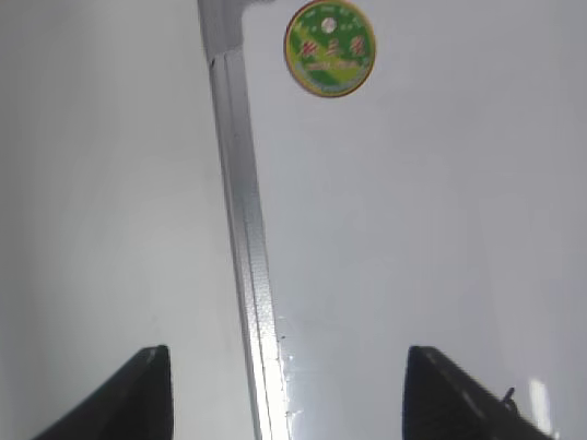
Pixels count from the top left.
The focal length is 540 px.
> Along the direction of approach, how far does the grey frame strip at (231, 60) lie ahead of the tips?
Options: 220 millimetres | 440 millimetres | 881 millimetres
220 millimetres
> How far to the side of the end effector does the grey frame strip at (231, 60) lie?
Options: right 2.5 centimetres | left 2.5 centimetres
left 2.5 centimetres
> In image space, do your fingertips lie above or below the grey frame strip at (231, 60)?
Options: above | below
below
